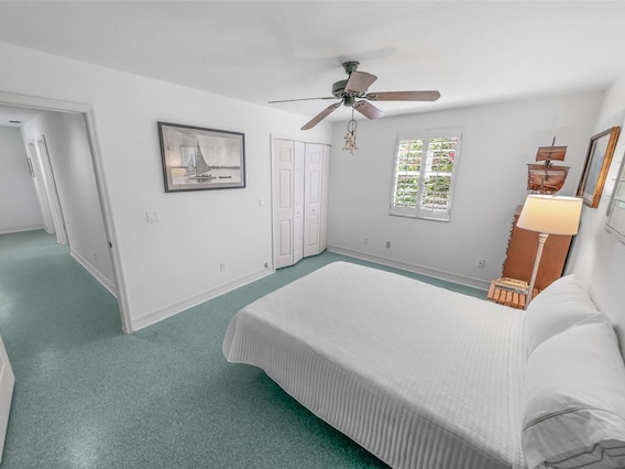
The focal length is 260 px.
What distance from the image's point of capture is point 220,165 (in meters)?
2.99

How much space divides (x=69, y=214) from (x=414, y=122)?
5.44 m

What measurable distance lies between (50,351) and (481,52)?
4.11m

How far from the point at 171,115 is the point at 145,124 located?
0.27 m

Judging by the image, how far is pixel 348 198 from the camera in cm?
463

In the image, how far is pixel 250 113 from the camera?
3204 mm

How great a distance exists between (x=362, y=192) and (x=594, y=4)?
322cm

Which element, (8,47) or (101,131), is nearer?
(8,47)

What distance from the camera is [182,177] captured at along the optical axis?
268 centimetres

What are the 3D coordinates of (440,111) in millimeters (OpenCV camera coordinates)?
(1693, -1635, 3564)

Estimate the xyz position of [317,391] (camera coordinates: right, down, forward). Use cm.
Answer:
(2, 90, 152)

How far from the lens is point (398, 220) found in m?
4.18

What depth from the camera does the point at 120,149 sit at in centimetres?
222

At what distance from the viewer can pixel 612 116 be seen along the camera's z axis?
2222 millimetres

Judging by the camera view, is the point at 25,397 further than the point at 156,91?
No

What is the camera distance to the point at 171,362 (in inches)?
84.1

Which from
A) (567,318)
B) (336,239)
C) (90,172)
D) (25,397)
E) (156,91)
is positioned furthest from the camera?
(336,239)

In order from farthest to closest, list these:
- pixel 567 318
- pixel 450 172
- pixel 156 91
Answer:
1. pixel 450 172
2. pixel 156 91
3. pixel 567 318

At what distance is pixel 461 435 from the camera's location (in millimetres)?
1079

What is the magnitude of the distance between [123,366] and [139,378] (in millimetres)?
237

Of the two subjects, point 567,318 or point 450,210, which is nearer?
point 567,318

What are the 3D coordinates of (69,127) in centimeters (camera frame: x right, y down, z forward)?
(-292, -129, 303)

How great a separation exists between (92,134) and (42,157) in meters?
3.78
